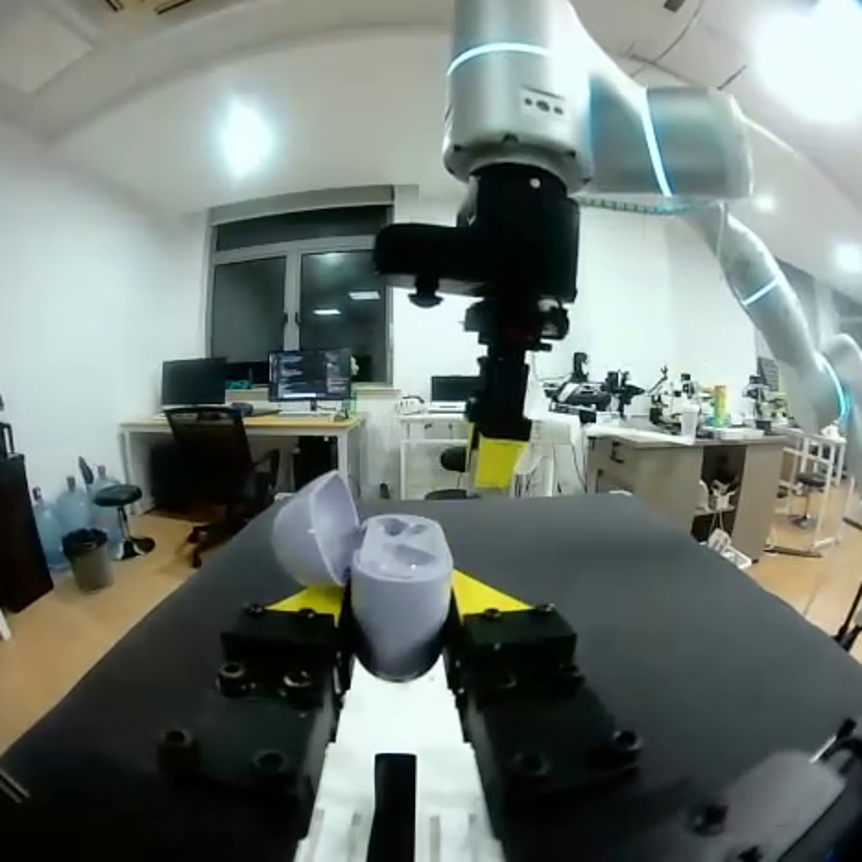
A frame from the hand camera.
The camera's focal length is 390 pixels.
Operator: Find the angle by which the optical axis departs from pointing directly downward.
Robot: roughly 83 degrees
